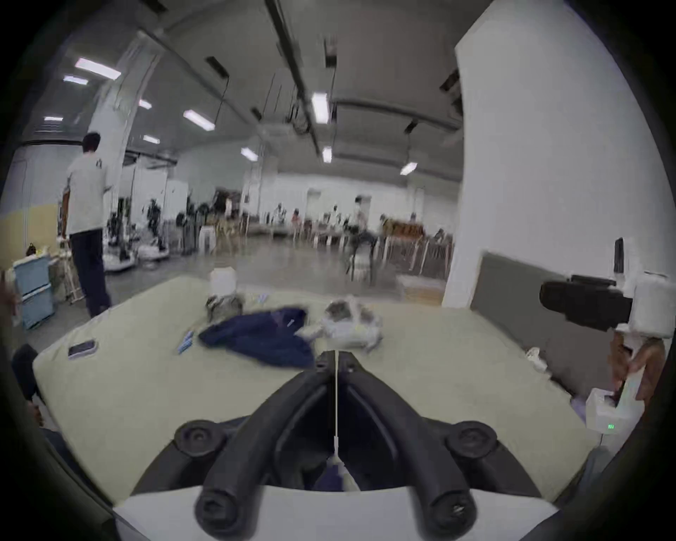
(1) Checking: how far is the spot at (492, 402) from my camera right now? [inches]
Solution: 15.5 inches
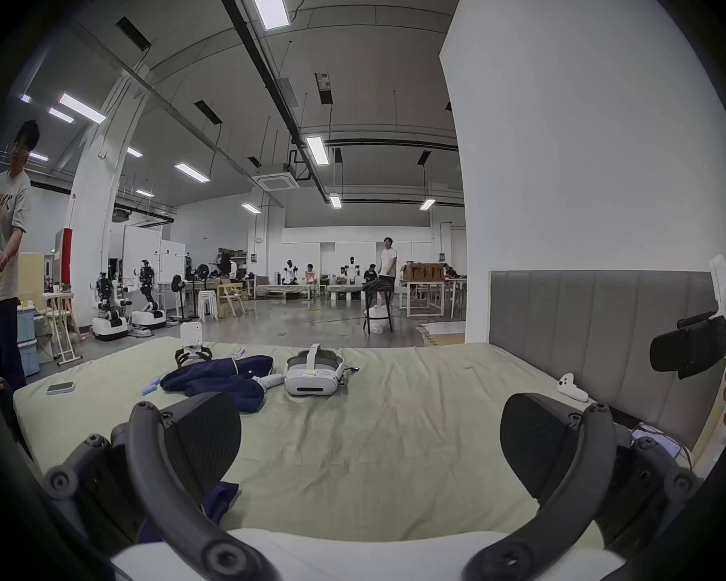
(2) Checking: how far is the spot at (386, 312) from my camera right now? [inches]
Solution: 130.4 inches
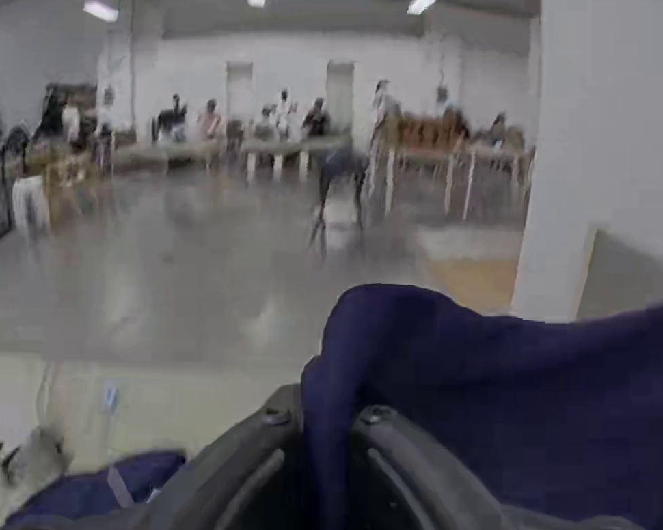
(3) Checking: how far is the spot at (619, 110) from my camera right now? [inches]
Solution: 32.7 inches
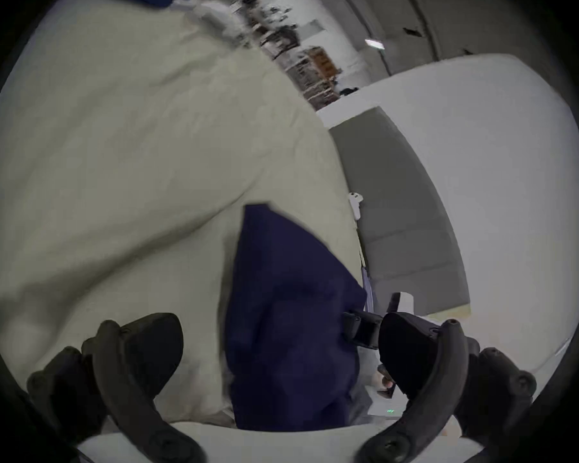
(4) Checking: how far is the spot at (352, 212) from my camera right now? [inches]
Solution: 28.4 inches
